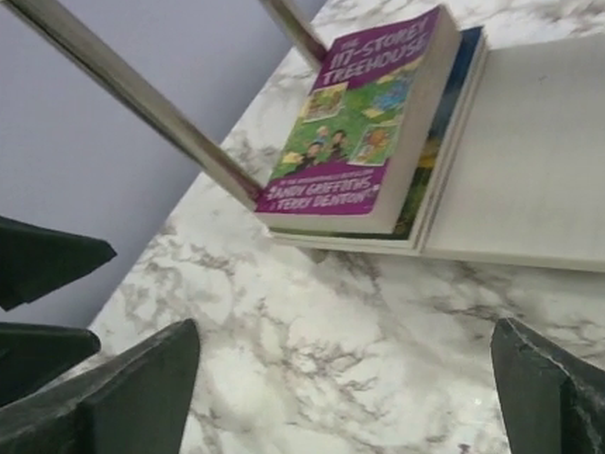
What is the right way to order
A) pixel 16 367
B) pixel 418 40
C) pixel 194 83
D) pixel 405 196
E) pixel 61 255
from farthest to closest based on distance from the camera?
1. pixel 194 83
2. pixel 418 40
3. pixel 405 196
4. pixel 61 255
5. pixel 16 367

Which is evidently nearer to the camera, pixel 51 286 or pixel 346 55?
pixel 51 286

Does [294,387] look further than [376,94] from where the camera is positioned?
Yes

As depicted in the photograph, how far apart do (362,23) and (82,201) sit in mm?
428

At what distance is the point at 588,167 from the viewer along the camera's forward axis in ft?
1.183

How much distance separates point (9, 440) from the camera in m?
0.077

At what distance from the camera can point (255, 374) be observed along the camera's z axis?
0.530m

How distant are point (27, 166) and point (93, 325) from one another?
21.0cm

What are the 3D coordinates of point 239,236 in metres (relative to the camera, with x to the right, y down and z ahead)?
(-0.071, 0.012, 0.653)

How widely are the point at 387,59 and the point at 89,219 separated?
46.0 cm

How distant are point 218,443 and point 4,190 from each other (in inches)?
15.55

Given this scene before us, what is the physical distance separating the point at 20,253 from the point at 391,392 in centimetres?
28.0

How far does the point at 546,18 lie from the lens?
54.7cm

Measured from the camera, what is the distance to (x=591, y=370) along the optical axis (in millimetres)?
97

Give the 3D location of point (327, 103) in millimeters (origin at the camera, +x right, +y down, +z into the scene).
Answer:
(23, -109, 494)

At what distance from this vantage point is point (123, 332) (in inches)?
27.24

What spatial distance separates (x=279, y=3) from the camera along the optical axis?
0.498m

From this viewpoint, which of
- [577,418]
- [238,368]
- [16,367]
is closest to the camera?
[577,418]

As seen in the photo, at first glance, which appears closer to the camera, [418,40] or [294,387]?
[418,40]

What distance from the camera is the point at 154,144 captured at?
76.9 centimetres

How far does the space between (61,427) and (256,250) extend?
0.537 meters

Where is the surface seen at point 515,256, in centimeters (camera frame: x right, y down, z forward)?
(14.5, 2.0, 36.2)

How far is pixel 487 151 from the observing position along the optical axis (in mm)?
421
